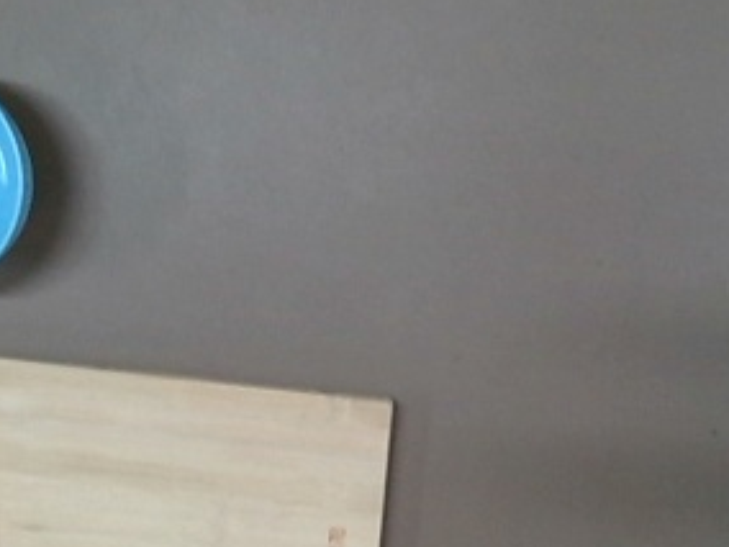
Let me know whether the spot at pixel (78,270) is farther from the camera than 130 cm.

no

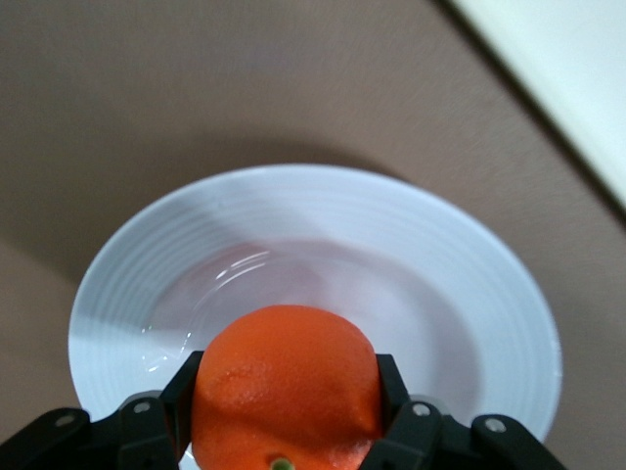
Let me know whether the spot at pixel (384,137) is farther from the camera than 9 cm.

yes

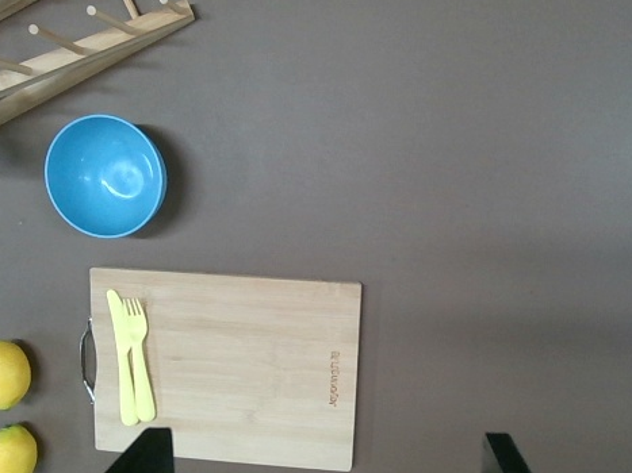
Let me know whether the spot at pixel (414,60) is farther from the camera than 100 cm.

no

